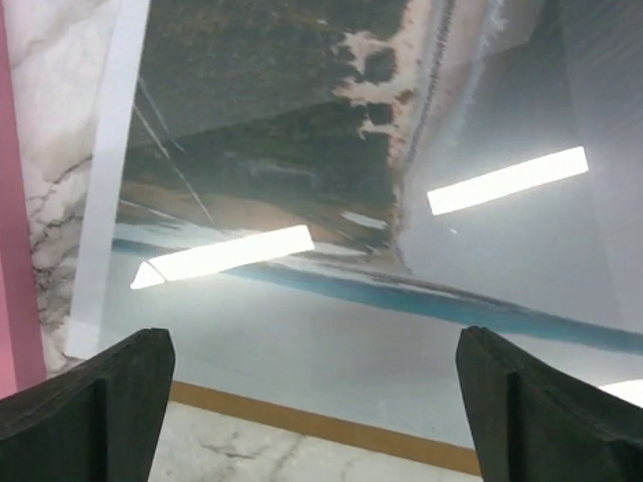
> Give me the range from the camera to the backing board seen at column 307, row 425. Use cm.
Approx. 24.1 cm.
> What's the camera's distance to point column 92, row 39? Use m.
Approx. 0.266 m.
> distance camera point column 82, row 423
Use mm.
Approx. 96 mm.
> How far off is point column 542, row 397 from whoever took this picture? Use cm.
Approx. 9.0 cm.
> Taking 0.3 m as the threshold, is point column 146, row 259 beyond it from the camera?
No.
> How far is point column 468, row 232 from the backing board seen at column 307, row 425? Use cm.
Approx. 11.2 cm.
